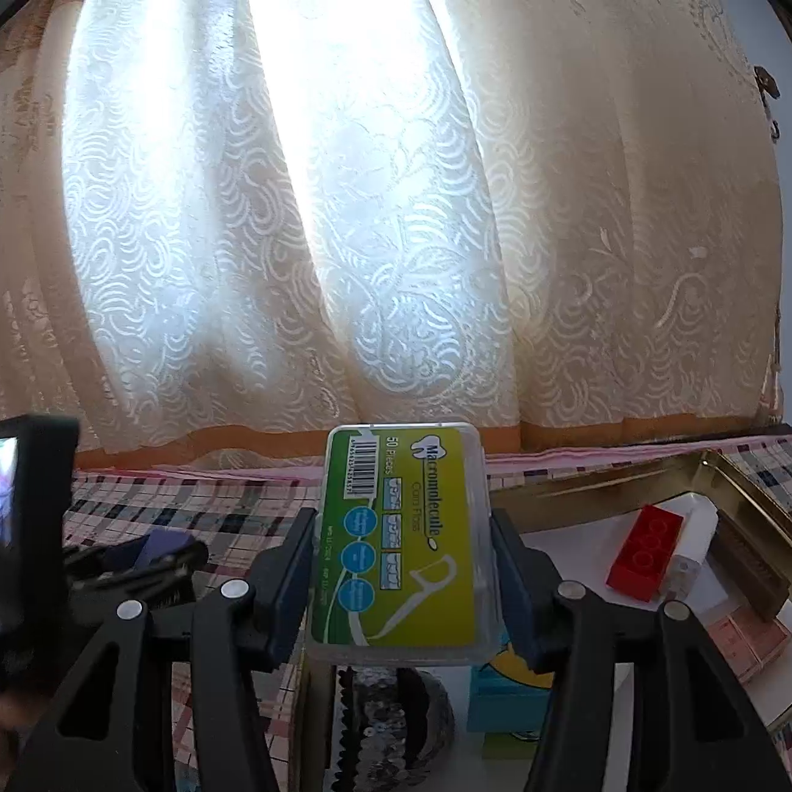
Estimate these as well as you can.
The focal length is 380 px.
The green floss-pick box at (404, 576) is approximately 4.9 centimeters in width.
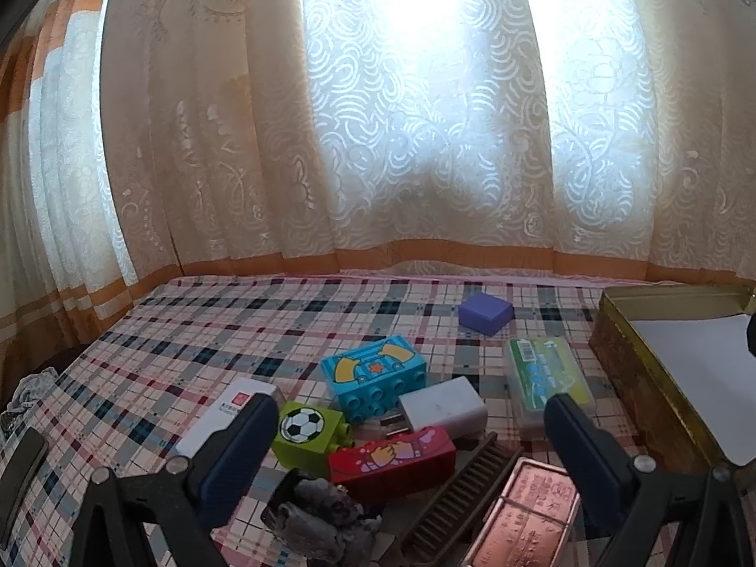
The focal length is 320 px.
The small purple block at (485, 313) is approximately 4.6 centimeters in width.
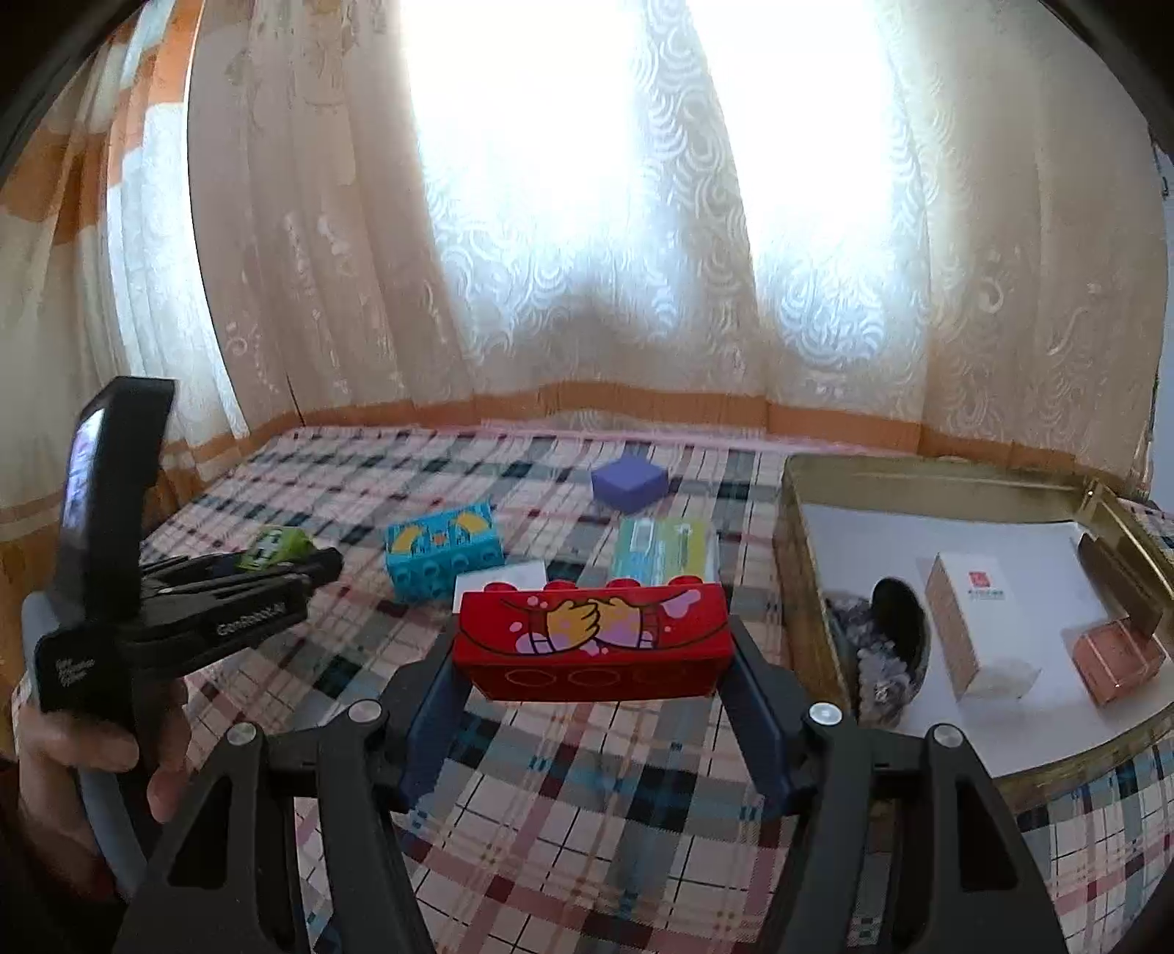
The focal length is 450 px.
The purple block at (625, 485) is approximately 4.9 centimeters in width.
